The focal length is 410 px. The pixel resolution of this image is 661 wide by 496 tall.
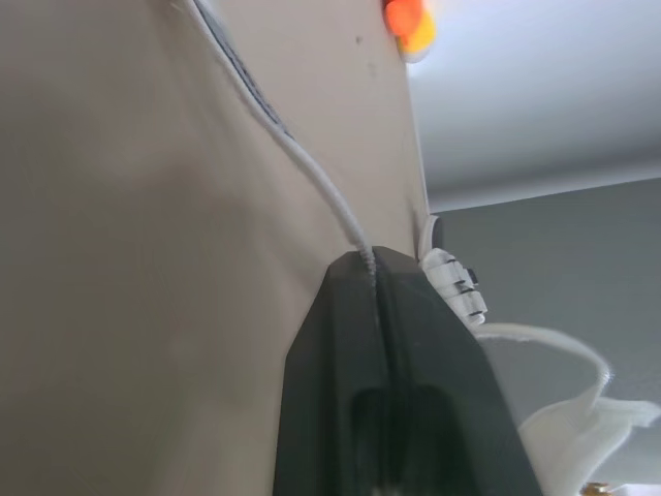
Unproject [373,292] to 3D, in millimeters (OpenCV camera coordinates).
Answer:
(7, 8, 73)

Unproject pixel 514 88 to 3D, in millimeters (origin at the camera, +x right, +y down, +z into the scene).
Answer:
(385, -333, 853)

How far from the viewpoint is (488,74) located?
80.9 cm

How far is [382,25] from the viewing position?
1.795 feet

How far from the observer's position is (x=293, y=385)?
6.3cm

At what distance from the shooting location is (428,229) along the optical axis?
49.5 cm

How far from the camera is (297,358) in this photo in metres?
0.07

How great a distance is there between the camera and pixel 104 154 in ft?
0.24

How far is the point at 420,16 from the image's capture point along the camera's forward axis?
570 millimetres

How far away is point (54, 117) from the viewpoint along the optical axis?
0.07 meters

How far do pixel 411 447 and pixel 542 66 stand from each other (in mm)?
929

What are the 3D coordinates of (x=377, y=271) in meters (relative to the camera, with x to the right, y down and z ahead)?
(0.009, 0.005, 0.079)

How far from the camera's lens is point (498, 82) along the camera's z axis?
0.83 meters
